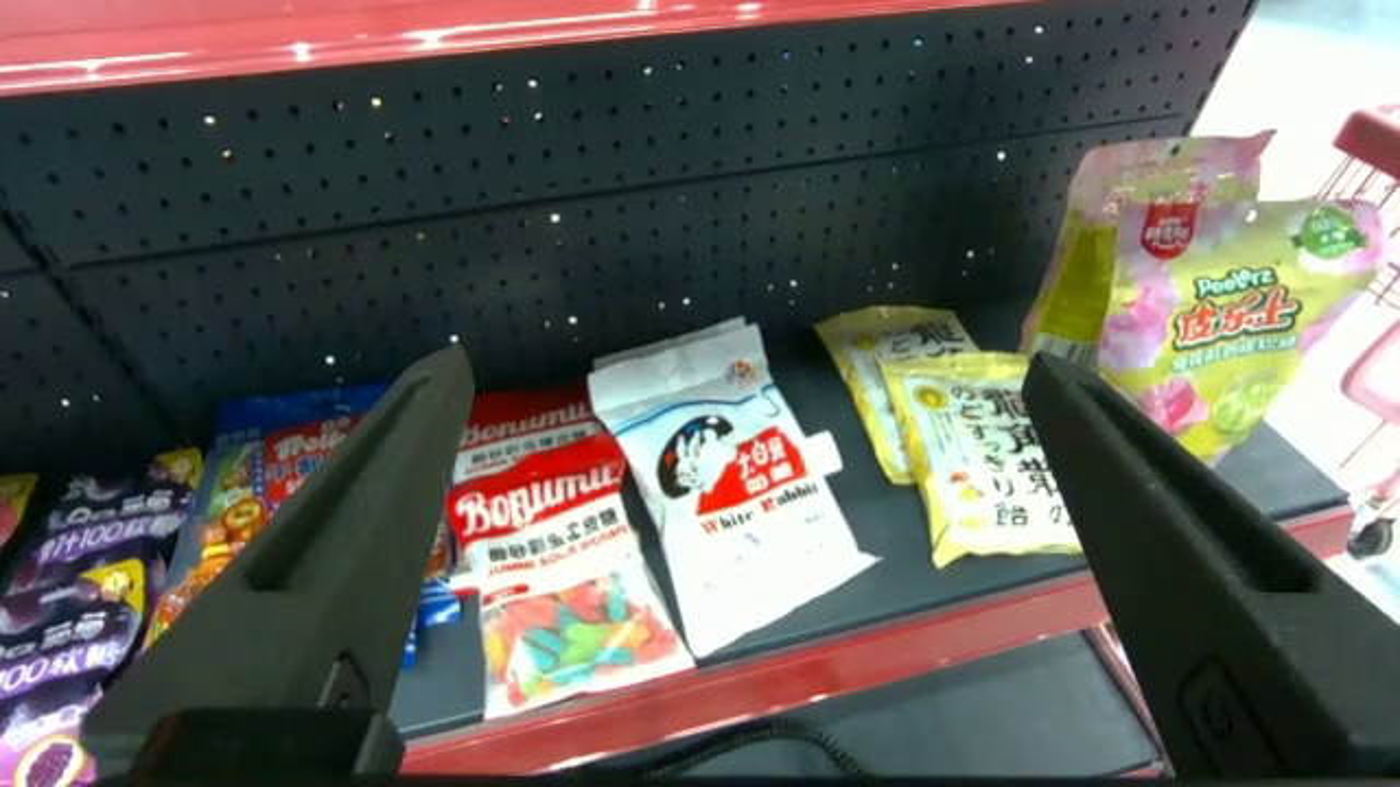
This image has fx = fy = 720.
**Someone wants to drag the yellow lozenge bag at <994, 503> to the white candy bag at <760, 547>. Do they drag it right or left in the picture?**
Left.

**Can you tell me if the white candy bag at <760, 547> is narrow enough for a gripper that opens to 2 inches? (yes/no)**
No.

